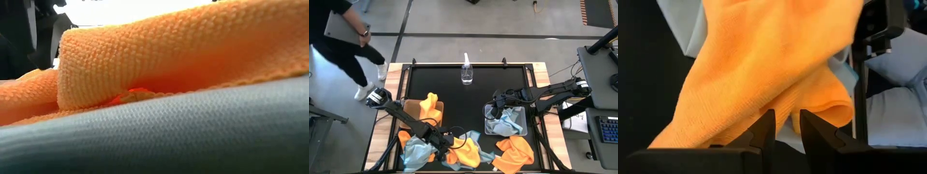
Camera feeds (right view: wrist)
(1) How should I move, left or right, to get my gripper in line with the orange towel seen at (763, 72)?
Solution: Left.
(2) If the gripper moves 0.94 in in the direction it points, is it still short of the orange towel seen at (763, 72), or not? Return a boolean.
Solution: False
